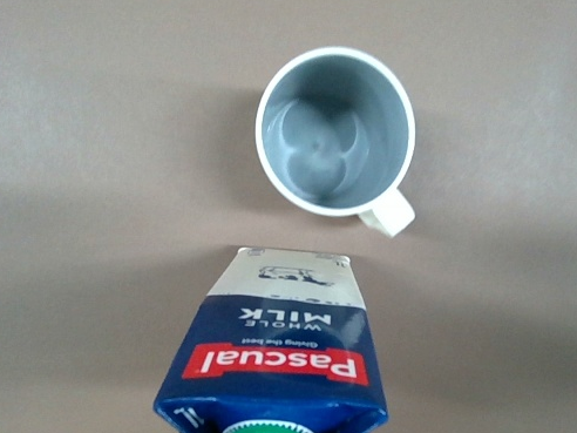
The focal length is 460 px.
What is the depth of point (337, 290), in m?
0.202
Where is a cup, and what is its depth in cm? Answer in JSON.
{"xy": [334, 119], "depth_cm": 32.0}
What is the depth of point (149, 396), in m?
0.348
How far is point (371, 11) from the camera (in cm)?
30.9
